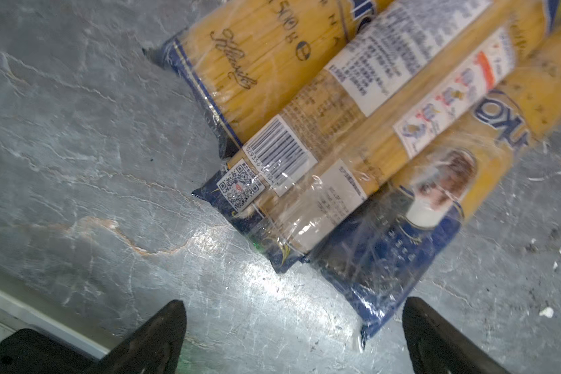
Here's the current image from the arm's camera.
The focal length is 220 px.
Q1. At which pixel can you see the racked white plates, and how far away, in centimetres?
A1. No racked white plates in view

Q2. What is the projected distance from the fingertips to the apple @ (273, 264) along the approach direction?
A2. Not visible

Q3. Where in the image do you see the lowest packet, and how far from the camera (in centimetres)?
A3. (385, 261), 13.7cm

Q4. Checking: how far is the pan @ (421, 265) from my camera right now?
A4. No pan visible

